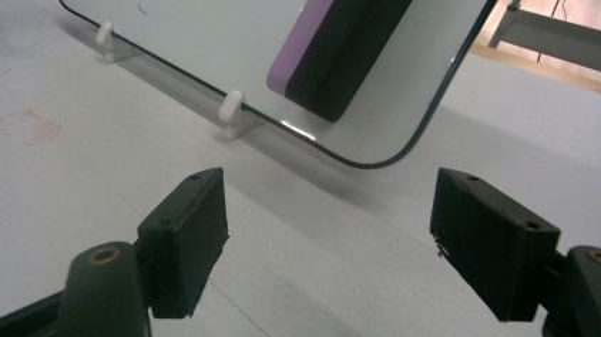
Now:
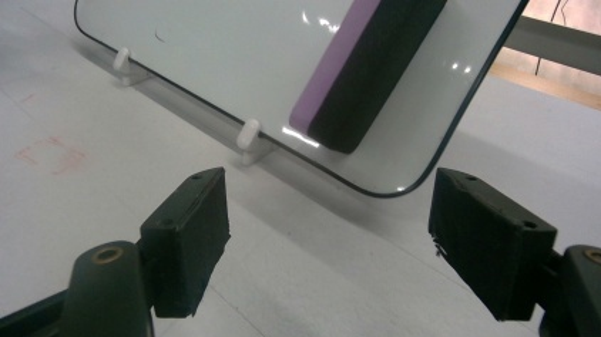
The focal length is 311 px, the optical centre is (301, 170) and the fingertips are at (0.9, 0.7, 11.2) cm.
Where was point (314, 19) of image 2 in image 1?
out of view
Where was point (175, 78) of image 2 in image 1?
[158, 52]
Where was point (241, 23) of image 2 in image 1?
out of view
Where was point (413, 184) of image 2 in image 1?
[399, 152]
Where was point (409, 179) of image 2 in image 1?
[395, 148]
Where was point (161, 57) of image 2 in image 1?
[145, 30]
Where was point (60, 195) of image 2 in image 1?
[33, 166]
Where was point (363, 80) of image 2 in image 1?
[344, 40]
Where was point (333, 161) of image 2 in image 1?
[317, 131]
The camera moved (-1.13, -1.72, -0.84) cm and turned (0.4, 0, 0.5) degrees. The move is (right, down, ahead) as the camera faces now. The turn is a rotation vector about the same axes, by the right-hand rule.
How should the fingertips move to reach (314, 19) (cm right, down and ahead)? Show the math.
Match in image 1: out of view, so can't triangulate
Depth: about 21.2 cm
Right of the camera = (x - centre x) * depth / focal length = (314 - 301) * 21.2 / 311 = 0.9 cm
Down from the camera = (y - centre y) * depth / focal length = (19 - 170) * 21.2 / 311 = -10.3 cm
Offset = (right, down, depth) - fingertips = (0.9, -10.3, 21.2) - (0.9, 0.7, 11.2) = (0.0, -11.0, 10.0) cm
Between the fingers? no
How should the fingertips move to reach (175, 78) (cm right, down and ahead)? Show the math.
Match in image 1: (158, 52)
Lens distortion: small, but the parallax is too slight for a reliable depth
Depth: about 26.4 cm
Right of the camera = (x - centre x) * depth / focal length = (175 - 301) * 26.4 / 311 = -10.7 cm
Down from the camera = (y - centre y) * depth / focal length = (78 - 170) * 26.4 / 311 = -7.8 cm
Offset = (right, down, depth) - fingertips = (-10.7, -7.8, 26.4) - (0.9, 0.7, 11.2) = (-11.6, -8.5, 15.2) cm
Between the fingers? no
